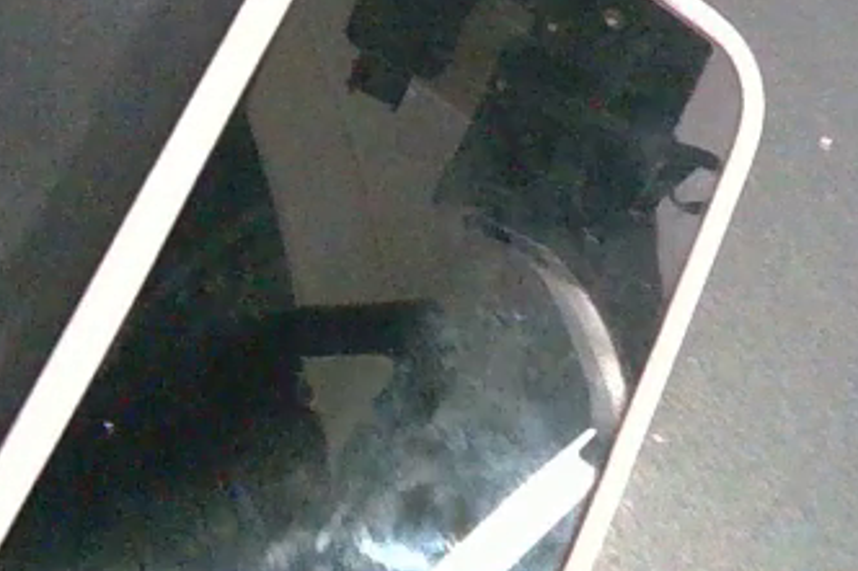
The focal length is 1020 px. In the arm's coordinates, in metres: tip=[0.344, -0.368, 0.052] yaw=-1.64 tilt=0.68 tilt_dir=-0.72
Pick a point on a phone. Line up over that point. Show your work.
Phone: at (295, 497)
Going straight down, the gripper lands at: (300, 425)
Gap right in the image: about 0.001 m
Gap up in the image: about -0.008 m
Image right, in the arm's axes = (cos(yaw), sin(yaw)) = (cos(-1.64), sin(-1.64)) = (-0.069, -0.998)
Image up, in the arm's axes = (-sin(yaw), cos(yaw)) = (0.998, -0.069)
Move = gap right * image right + gap up * image up = 0.001 * (-0.069, -0.998) + (-0.008) * (0.998, -0.069) = (-0.008, 0.000) m
New position = tip + move = (0.344, -0.368) + (-0.008, 0.000) = (0.336, -0.368) m
Length of the move = sqrt((-0.008)^2 + 0.000^2) = 0.008 m
Lined up already (within 0.02 m)? 0.008 < 0.02, so yes
